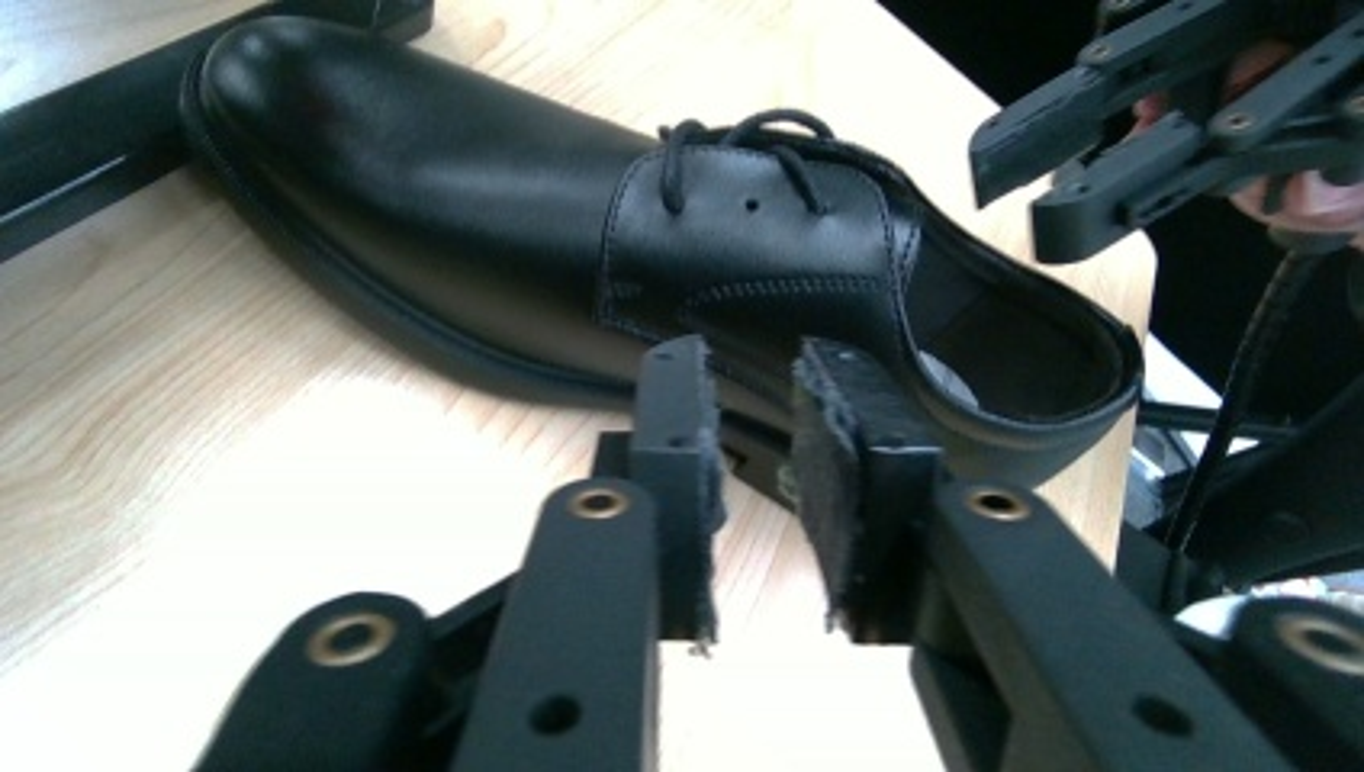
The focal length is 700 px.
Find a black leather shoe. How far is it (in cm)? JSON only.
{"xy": [538, 239], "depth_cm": 17.7}
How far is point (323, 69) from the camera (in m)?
0.187
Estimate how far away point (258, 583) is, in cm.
16.9
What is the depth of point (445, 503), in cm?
19.6
